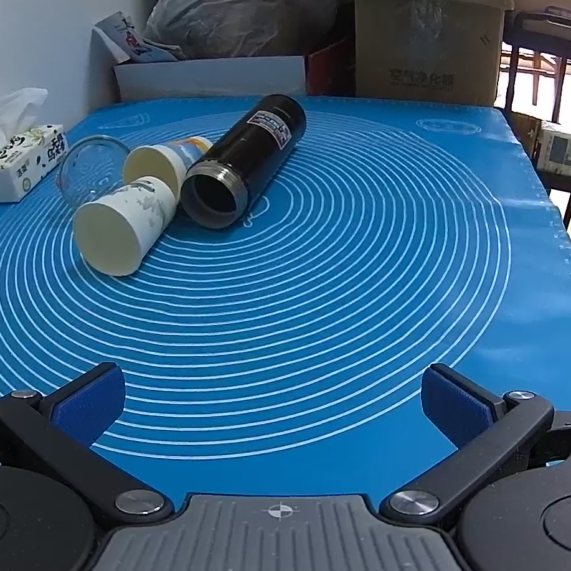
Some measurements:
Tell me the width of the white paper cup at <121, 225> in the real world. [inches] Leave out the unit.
2.4
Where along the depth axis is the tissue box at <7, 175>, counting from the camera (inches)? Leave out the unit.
19.4
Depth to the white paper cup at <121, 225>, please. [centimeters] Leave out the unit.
35.7
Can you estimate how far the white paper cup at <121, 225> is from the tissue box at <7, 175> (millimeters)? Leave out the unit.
257
